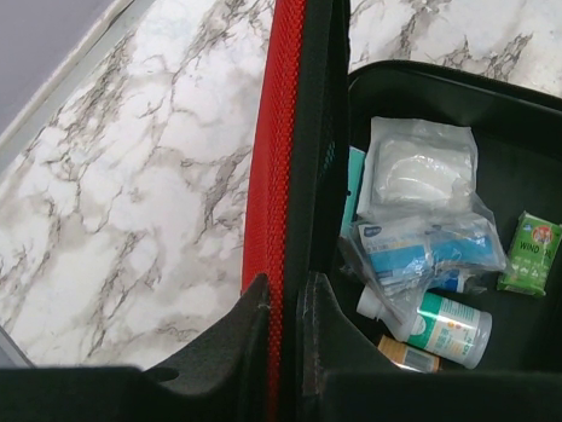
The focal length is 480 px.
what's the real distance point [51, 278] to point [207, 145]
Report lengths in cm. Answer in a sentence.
It comes to 20.7 cm.

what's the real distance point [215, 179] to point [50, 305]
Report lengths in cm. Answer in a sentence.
It comes to 20.9 cm.

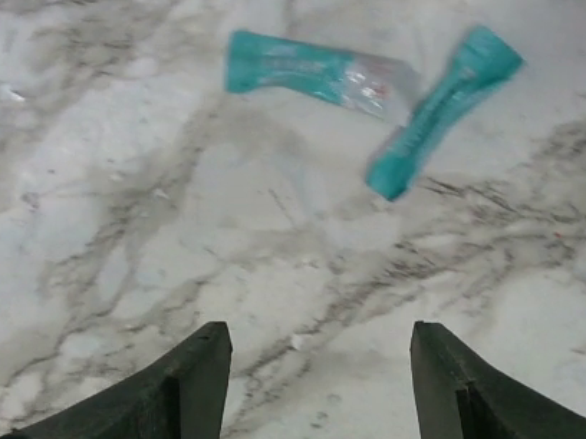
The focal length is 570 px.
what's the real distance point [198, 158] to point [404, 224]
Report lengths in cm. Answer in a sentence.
It comes to 9.1 cm.

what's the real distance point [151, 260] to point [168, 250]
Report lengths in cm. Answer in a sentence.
It comes to 1.0 cm.

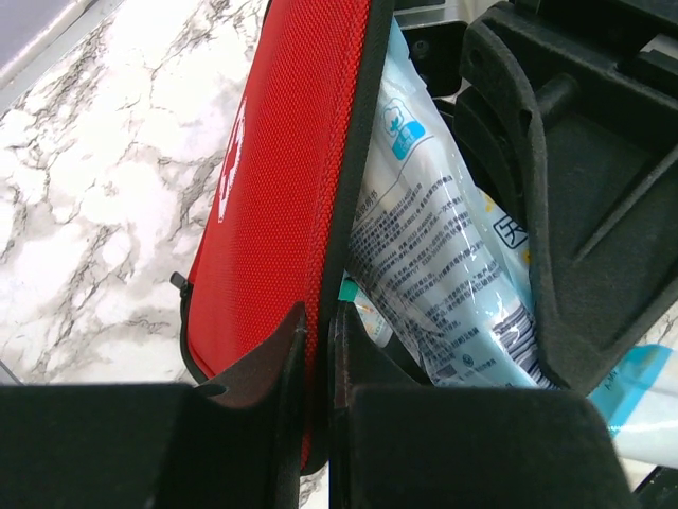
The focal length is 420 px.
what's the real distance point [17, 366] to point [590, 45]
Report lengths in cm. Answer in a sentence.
It comes to 51.0 cm.

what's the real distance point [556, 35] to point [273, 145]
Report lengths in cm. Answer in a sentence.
It comes to 10.1 cm.

